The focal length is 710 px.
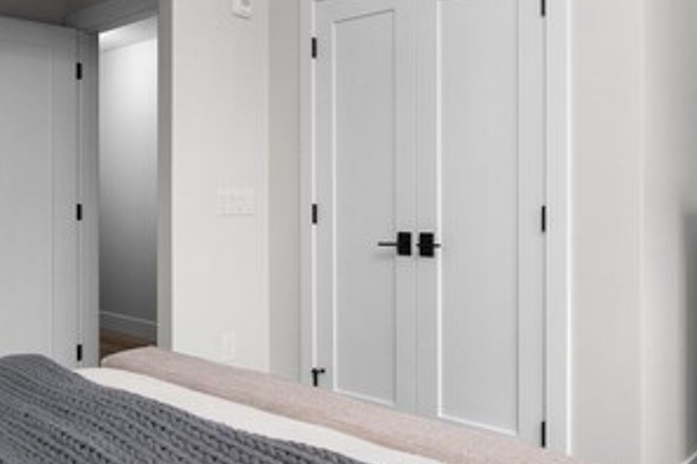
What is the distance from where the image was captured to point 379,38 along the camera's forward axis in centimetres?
307

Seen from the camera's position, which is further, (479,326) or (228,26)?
(228,26)

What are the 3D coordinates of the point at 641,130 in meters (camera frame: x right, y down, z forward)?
(0.99, -0.34, 2.25)

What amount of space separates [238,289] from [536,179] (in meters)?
1.67

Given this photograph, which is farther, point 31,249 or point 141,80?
point 141,80

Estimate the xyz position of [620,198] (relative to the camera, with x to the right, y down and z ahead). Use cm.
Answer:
(93, -12, 232)

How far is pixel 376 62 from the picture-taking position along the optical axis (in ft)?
10.1

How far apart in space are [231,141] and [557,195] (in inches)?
67.0

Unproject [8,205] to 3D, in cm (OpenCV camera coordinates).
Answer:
(-186, -16, 424)

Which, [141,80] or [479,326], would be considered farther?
[141,80]

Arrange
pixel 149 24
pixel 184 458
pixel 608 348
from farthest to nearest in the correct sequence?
pixel 149 24 → pixel 608 348 → pixel 184 458

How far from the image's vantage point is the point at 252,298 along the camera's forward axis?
364cm

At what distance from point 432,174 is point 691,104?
1061 mm

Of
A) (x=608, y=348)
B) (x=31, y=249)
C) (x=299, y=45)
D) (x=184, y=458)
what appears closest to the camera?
(x=184, y=458)

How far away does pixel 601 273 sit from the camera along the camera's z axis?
238 centimetres

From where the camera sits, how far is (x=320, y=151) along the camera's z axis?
3377 millimetres

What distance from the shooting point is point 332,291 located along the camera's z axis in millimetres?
3359

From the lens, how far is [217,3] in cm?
343

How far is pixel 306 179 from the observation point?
3429 mm

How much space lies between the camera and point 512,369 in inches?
105

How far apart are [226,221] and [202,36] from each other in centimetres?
88

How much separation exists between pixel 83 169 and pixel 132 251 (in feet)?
5.83

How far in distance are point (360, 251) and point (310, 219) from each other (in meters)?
0.33
